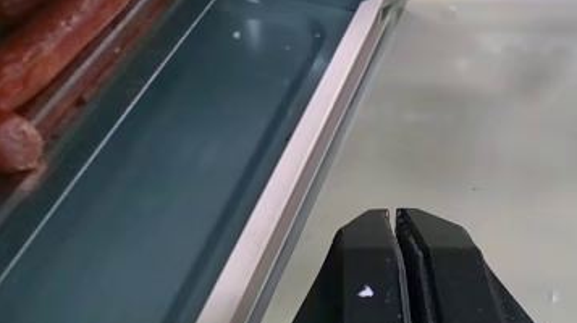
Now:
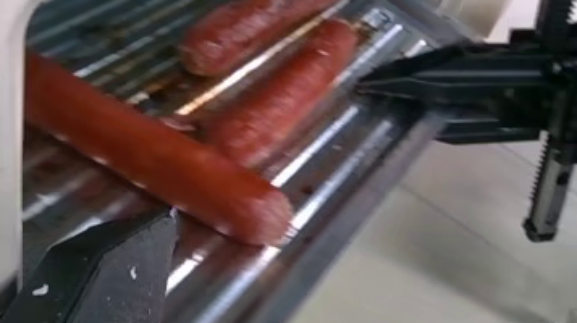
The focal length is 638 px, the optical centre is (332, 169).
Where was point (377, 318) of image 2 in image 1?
hidden
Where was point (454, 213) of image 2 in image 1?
[492, 108]
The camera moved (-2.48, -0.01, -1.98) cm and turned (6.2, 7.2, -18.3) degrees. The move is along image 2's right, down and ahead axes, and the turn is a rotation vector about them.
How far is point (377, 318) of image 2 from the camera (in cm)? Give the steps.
In image 1: hidden, so can't triangulate
Estimated depth ≈ 26.5 cm
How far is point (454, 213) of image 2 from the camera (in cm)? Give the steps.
In image 1: (492, 108)
Lens distortion: small
With the camera's turn undone = (492, 108) rotated by (-6.2, -7.2, 18.3) degrees = (410, 216)
Shift in x = 410 − 454 = -44 px
Pixels from centre = 410 − 332 = 78 px
Depth = (focal length × move right − pixels from centre × move ahead) ÷ shift = (638 × (-2.48) − 78 × (-1.98)) ÷ (-44) = (-1582.24 − (-154.44)) ÷ (-44) = -1427.8 ÷ (-44) = 32.4 cm
